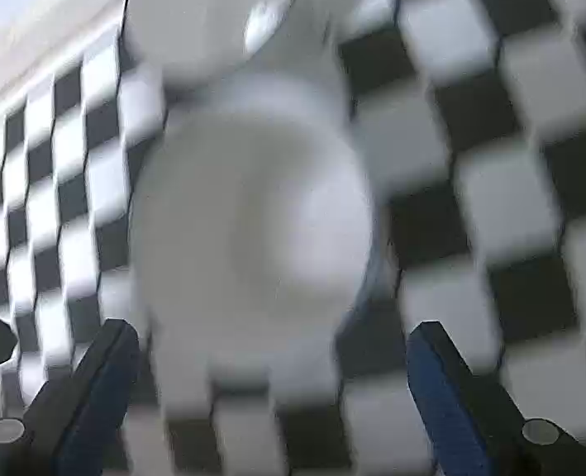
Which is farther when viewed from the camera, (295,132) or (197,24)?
(197,24)

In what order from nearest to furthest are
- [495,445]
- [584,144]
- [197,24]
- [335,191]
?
1. [495,445]
2. [584,144]
3. [335,191]
4. [197,24]

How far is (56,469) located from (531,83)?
204 mm

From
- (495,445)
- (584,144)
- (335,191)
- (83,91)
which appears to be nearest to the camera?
(495,445)

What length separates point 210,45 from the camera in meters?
0.262

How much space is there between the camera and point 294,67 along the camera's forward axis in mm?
240

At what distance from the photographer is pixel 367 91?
22.2 centimetres

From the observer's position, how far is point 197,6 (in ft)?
0.869

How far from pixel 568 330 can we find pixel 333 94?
14.5 centimetres

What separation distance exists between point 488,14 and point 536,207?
0.282 ft

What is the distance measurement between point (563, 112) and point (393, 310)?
0.351ft

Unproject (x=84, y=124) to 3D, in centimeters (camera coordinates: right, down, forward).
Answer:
(-13.6, -7.3, 30.9)

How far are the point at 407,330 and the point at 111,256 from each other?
0.572 ft

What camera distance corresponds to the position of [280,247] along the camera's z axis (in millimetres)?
235

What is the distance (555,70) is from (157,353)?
237 mm

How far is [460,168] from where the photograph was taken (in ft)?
0.655

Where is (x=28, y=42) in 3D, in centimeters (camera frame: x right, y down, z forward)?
(-20.3, -14.8, 33.6)

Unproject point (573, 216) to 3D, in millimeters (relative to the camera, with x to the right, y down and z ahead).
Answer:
(108, -7, 177)

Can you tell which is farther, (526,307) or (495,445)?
(526,307)

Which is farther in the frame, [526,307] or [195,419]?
[195,419]

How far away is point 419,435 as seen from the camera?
7.81 inches

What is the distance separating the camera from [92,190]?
0.980 feet

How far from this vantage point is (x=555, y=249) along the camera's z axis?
0.180m
